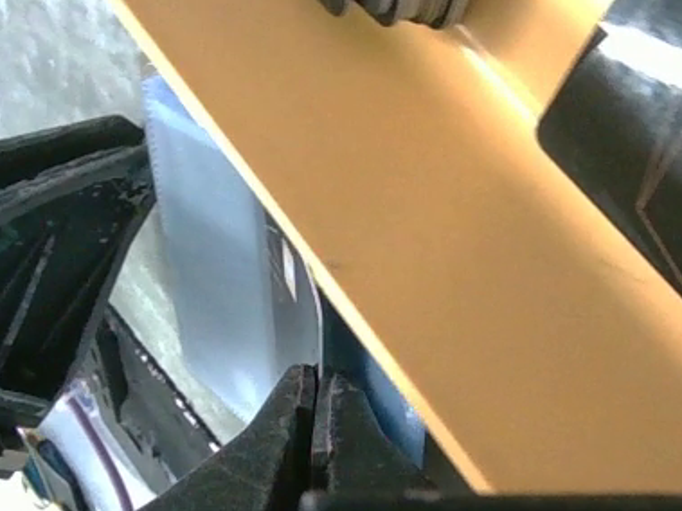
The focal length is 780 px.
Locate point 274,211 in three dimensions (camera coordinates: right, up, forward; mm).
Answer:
(-8, 5, 96)

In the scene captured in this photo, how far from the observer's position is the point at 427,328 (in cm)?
9.0

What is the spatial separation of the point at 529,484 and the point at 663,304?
3.3cm

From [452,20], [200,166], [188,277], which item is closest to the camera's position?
[452,20]

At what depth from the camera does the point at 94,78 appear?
0.26 metres

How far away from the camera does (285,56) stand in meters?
0.11

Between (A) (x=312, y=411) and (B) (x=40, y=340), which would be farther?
(B) (x=40, y=340)

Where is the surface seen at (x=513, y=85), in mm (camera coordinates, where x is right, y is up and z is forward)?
(24, 24, 110)

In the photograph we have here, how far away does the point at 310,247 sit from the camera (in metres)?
0.09

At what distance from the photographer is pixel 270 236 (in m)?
0.17

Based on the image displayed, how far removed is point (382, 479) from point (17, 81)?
31.5 cm

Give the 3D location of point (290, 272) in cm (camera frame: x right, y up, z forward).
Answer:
(-1.1, -0.4, 16.7)

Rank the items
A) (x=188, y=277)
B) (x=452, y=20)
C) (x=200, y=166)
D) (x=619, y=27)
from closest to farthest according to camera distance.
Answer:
(x=619, y=27) < (x=452, y=20) < (x=200, y=166) < (x=188, y=277)

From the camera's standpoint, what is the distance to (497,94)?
0.11 metres

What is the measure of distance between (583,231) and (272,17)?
5.3 centimetres

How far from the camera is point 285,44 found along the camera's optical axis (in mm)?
111

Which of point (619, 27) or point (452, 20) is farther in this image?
point (452, 20)

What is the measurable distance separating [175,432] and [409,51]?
0.28 meters

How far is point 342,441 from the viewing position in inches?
4.06

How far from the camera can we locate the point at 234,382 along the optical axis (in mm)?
216

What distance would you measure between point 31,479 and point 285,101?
0.79 meters

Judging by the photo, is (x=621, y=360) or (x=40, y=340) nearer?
(x=621, y=360)

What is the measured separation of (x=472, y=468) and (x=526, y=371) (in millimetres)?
15
